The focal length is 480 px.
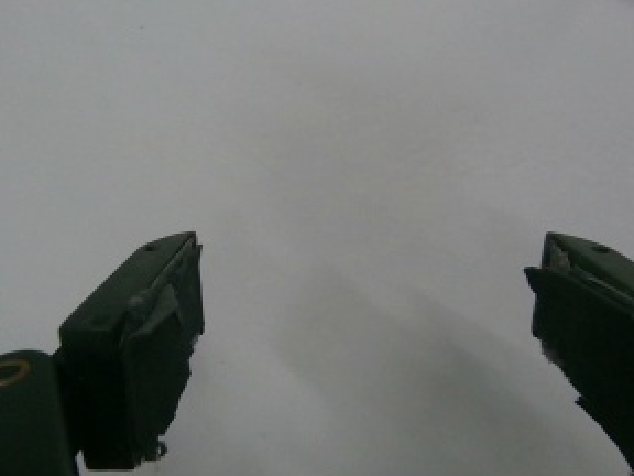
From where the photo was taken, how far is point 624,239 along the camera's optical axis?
0.466 feet

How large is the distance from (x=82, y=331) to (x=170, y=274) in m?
0.021

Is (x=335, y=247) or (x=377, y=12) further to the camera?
(x=377, y=12)

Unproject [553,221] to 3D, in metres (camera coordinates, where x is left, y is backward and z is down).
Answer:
(-0.073, -0.145, -0.005)

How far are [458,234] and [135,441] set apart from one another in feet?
0.350

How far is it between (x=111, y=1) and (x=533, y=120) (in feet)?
0.542

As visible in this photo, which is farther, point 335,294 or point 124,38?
point 124,38

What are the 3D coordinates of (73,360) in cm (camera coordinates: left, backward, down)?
(3.3, -6.5, 1.7)

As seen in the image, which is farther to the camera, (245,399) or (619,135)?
(619,135)

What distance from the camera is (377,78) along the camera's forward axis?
16.7cm

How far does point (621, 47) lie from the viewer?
169mm

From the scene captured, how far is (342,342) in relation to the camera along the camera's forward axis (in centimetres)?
13.2

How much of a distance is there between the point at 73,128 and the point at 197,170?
0.155 ft

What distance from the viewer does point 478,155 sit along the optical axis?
0.154 m

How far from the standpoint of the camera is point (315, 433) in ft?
0.405

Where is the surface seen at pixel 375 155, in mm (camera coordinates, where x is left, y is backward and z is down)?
(-19, -155, -27)

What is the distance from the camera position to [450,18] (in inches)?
6.97

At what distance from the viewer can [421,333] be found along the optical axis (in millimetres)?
133

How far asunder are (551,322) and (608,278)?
1.7 cm

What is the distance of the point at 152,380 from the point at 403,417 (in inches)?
2.92

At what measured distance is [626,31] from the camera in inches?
6.75
